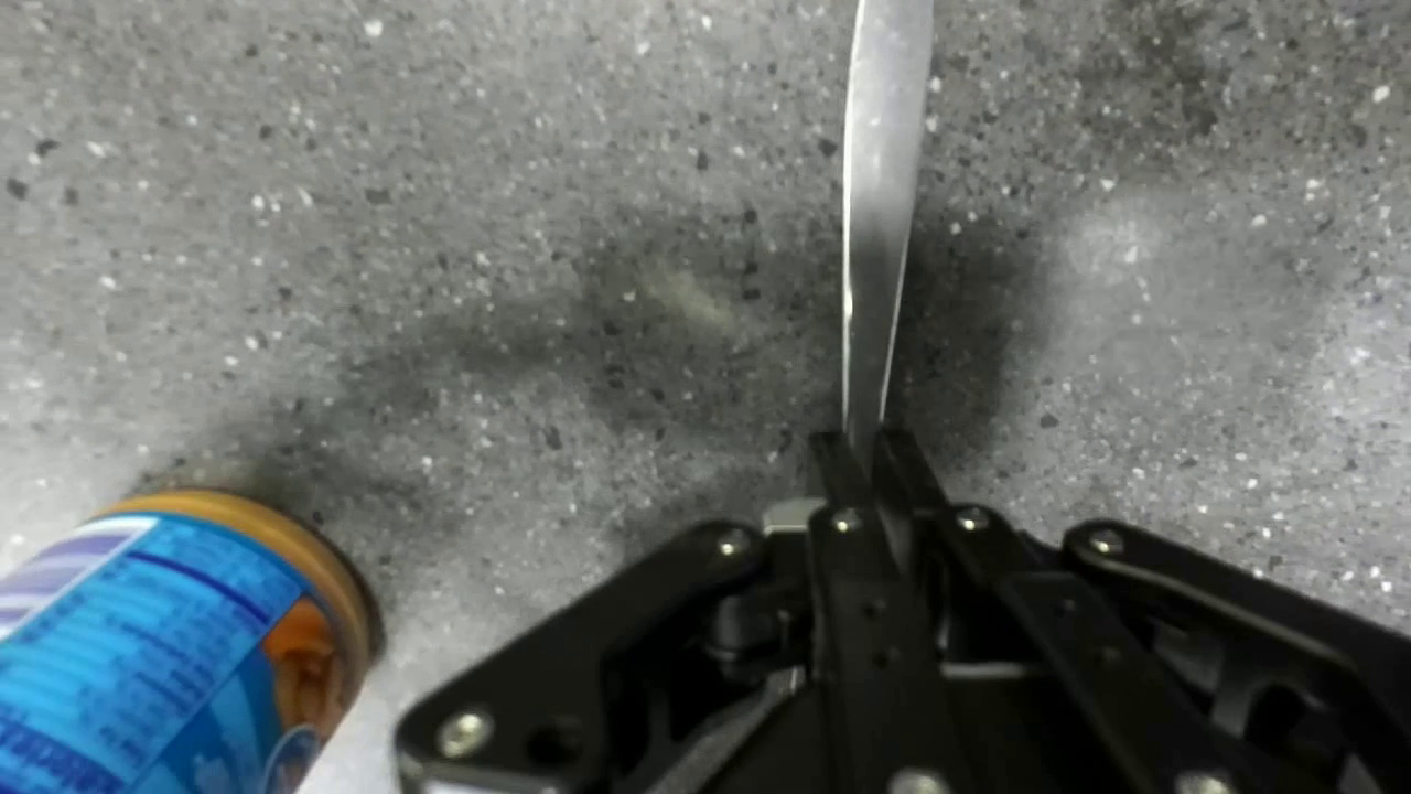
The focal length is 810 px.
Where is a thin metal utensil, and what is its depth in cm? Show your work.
Pixel: (889, 70)
Edges: (844, 232), (908, 239)
Apparent span = sqrt((908 - 844)**2 + (239 - 232)**2) = 64 px
Real span ~ 1.3 cm
Distance from the camera = focal length * real span / apparent span = 810 * 1.3 / 64 = 16.5 cm
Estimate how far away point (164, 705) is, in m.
0.145
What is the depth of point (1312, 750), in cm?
9.7
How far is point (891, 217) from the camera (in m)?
0.159
